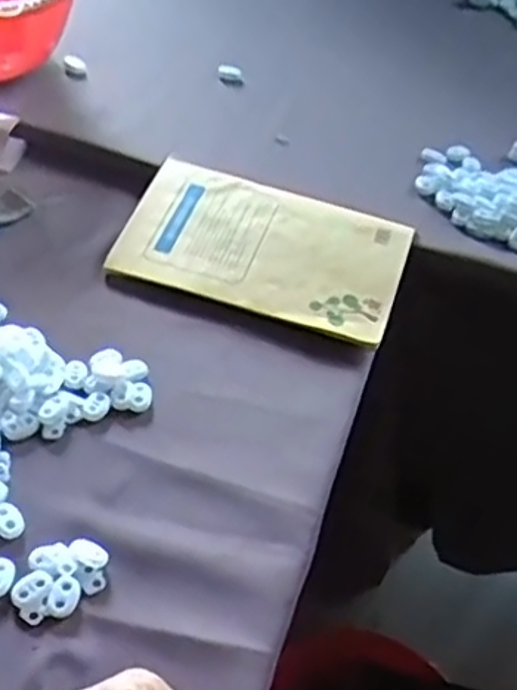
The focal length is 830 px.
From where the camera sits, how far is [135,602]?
429 millimetres

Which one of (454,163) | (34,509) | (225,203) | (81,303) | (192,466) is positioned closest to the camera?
(34,509)

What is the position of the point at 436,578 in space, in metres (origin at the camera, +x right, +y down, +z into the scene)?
(0.230, 0.302, 1.063)

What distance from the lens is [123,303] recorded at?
60.8cm

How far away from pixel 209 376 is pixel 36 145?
11.56 inches

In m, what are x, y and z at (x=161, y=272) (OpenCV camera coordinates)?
(-0.073, -0.053, 0.631)

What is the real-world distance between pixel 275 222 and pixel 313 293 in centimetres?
8.2

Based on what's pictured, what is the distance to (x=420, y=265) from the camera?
0.692m

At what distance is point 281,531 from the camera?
0.480 metres

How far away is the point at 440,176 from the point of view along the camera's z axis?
76.1 cm

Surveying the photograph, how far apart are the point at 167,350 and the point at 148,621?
209 millimetres

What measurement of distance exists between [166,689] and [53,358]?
0.969 feet

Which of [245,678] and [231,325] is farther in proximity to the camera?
[231,325]

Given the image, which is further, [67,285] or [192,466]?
[67,285]

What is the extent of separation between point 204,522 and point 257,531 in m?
0.032

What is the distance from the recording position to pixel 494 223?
0.718 metres

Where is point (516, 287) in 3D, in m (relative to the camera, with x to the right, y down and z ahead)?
(0.204, -0.044, 0.687)

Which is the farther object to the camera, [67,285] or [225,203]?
[225,203]

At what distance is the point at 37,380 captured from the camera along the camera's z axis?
52.1 centimetres

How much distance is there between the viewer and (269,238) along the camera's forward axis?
662 mm

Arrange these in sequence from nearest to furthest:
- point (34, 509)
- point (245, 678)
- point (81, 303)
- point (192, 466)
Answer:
point (245, 678) → point (34, 509) → point (192, 466) → point (81, 303)

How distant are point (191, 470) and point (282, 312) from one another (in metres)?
0.156

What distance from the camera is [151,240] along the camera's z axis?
2.134 feet
